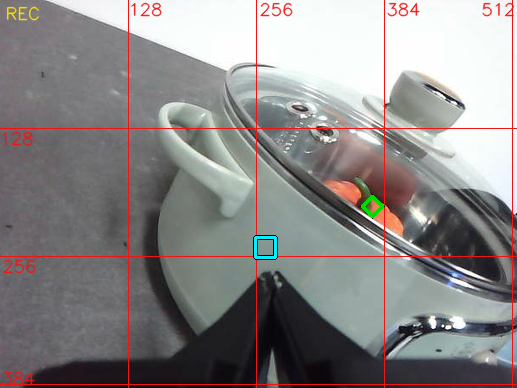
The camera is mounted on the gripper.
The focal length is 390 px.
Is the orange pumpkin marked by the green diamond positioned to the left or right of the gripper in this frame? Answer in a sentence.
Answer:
The side of the gripper that the orange pumpkin marked by the green diamond is on is the right.
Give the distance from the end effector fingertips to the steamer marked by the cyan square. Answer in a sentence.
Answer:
The steamer marked by the cyan square sits 5.9 cm from the gripper's fingertips.
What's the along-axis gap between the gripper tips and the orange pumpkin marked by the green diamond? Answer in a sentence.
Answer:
For the fingertips to be even with the orange pumpkin marked by the green diamond, the arm must advance 15.8 cm.
